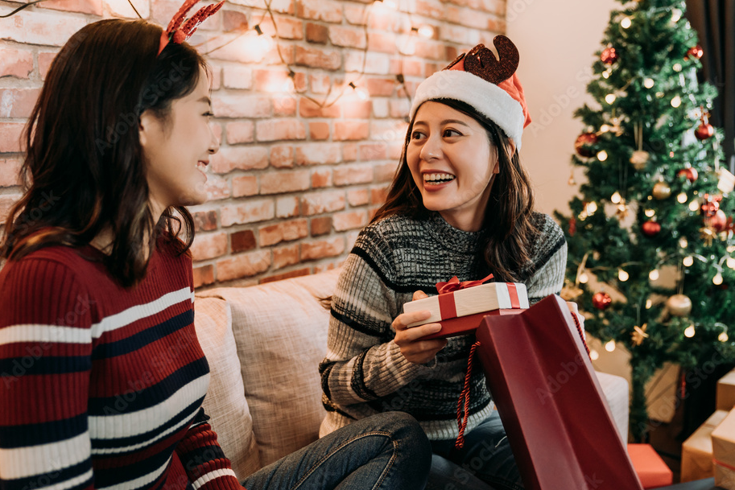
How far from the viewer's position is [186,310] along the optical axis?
3.30ft

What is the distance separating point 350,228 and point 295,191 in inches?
14.9

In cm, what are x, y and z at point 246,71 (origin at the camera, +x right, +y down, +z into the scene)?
(-42, -61, 192)

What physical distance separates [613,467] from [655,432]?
7.63ft

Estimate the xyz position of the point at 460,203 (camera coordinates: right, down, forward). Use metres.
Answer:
(0.22, -0.10, 1.35)

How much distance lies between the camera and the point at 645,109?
218cm

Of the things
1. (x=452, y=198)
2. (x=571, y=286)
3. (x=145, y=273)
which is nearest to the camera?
(x=145, y=273)

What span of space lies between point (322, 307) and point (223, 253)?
42cm

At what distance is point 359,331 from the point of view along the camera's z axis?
4.34 feet

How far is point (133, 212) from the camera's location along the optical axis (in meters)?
0.81

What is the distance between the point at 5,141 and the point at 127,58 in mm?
785

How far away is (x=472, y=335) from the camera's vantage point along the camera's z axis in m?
1.29

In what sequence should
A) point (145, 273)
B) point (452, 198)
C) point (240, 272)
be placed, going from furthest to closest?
1. point (240, 272)
2. point (452, 198)
3. point (145, 273)

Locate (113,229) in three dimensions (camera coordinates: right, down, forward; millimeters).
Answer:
(-375, -23, 809)

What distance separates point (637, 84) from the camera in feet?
7.09

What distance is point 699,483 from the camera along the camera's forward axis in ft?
5.79

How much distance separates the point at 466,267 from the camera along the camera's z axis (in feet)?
4.75

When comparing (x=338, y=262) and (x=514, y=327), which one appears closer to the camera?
(x=514, y=327)

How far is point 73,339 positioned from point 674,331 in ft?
7.24

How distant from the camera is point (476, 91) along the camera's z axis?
1.34m

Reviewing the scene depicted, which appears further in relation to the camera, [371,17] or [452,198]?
[371,17]

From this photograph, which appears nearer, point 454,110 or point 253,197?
point 454,110

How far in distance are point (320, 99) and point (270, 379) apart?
3.79 feet
